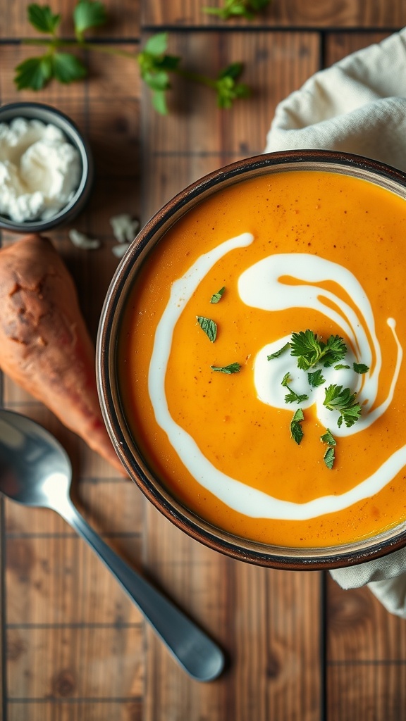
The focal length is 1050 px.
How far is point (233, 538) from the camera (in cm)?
43.4
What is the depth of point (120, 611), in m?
0.522
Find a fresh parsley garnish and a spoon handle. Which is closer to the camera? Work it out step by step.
Fresh parsley garnish: at (316, 350), depth ~ 42.1 cm
Spoon handle: at (155, 607), depth ~ 51.0 cm
Comparison: 42.1 < 51.0
Answer: fresh parsley garnish
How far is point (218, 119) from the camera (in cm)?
51.4
